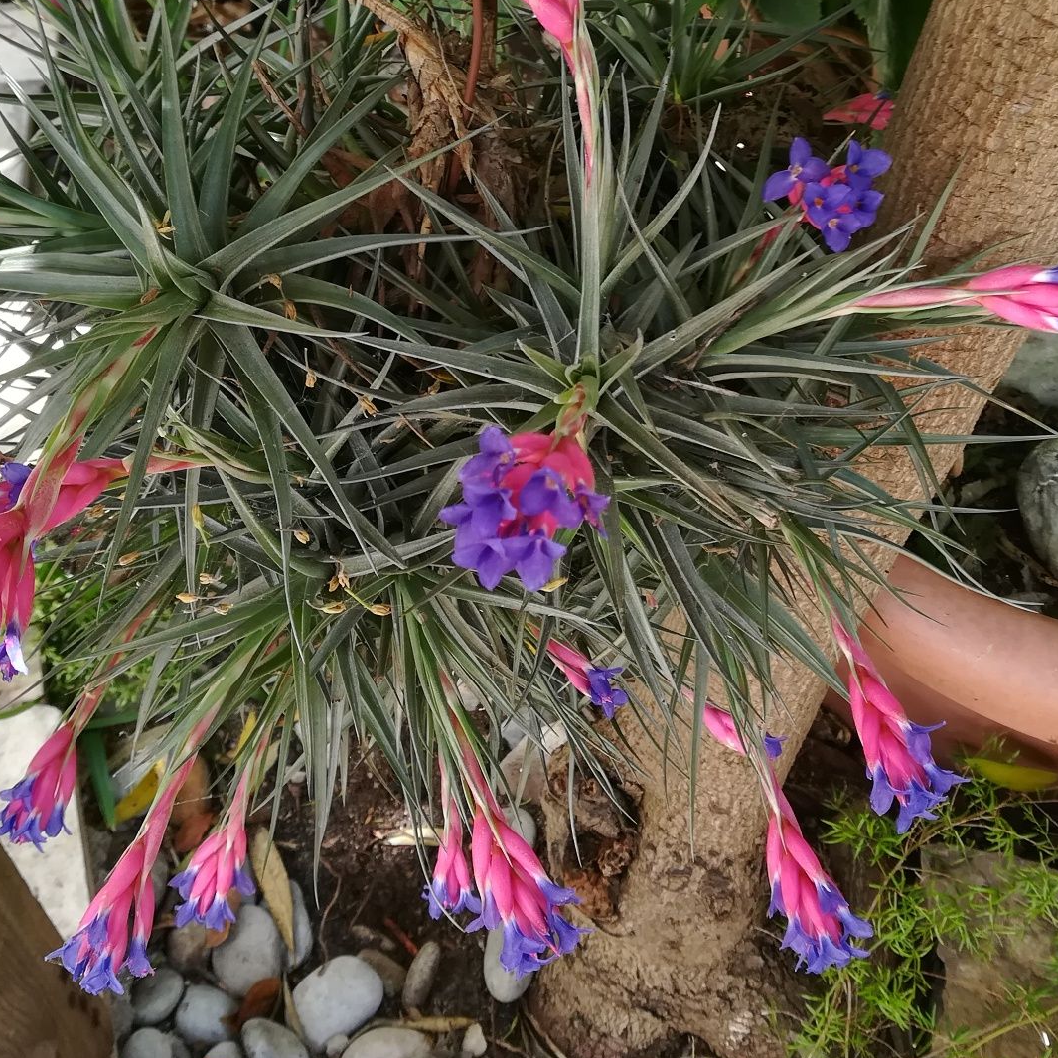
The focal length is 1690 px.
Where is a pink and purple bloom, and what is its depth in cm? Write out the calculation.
Pixel: (122, 905)
Edges: (86, 989), (187, 759)
Size in pixels = √((187 − 86)² + (989 − 759)²) = 251 px
Physical size ≈ 8.0 cm
Depth = focal length × physical size ÷ size in pixels = 1690 × 8.0 ÷ 251 = 53.9 cm
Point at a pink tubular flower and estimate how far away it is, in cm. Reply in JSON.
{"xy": [1026, 300], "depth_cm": 43.4}
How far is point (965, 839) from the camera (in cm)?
77.0
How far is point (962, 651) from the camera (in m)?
0.652
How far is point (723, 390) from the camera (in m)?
0.472
